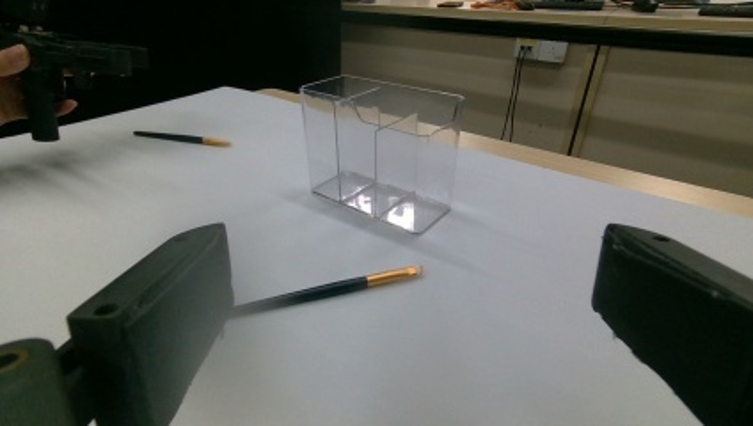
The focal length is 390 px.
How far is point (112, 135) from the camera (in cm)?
50.6
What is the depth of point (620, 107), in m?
1.296
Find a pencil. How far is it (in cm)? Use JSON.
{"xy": [354, 284], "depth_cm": 25.8}
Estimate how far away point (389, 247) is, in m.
0.301
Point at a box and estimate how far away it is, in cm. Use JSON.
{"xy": [382, 126], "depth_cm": 28.4}
